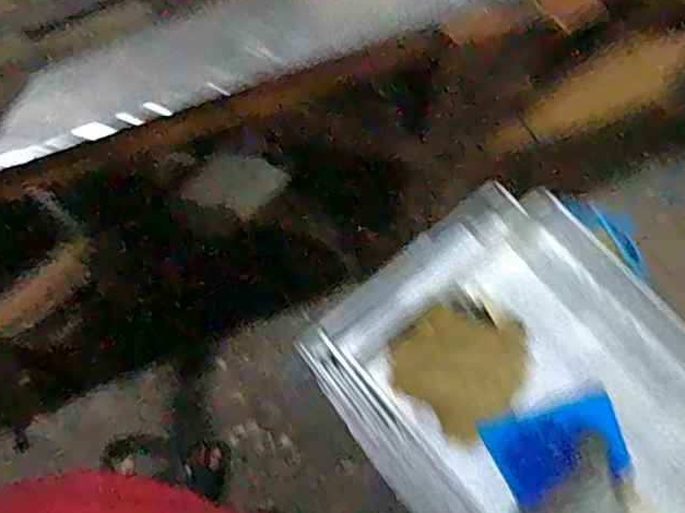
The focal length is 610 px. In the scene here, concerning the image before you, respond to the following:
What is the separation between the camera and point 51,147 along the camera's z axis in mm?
726

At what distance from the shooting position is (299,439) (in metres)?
1.470

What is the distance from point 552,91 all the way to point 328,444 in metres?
0.925

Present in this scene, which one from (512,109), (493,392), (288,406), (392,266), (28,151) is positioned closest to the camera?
(28,151)

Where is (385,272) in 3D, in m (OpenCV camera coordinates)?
(0.063, 0.024, 0.908)

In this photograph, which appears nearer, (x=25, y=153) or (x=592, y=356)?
(x=25, y=153)

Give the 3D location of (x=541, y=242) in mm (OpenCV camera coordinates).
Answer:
(279, -19, 862)

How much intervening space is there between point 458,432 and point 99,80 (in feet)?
2.140

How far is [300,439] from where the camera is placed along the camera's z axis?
1.469 metres

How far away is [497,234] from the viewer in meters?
0.883

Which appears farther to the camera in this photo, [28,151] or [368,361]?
[368,361]

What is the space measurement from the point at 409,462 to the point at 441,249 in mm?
343

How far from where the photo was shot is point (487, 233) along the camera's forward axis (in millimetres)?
887

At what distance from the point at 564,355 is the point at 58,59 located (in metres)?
0.782

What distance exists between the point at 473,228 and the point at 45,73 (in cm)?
61.1

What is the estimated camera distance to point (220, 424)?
147.0 cm

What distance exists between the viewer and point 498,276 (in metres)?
0.873

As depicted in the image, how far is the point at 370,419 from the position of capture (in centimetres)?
100.5

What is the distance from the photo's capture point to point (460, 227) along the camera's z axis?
90.0cm

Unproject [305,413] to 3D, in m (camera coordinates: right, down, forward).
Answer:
(-0.089, 0.377, 1.478)

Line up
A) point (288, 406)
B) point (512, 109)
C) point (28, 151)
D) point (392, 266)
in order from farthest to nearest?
point (288, 406) > point (512, 109) > point (392, 266) > point (28, 151)

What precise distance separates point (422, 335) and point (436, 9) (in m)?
0.467

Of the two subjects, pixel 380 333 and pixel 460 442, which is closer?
pixel 460 442
